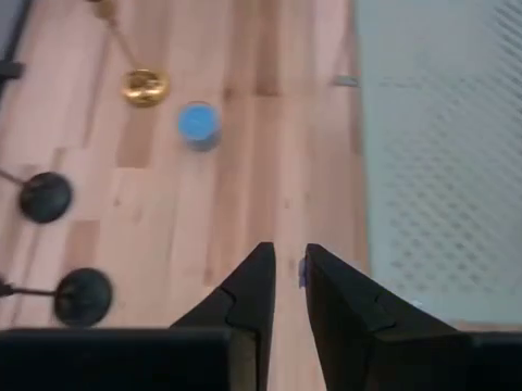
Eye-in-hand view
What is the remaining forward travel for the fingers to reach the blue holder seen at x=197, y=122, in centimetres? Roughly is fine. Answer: Approx. 35 cm.
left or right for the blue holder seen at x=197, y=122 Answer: Left.
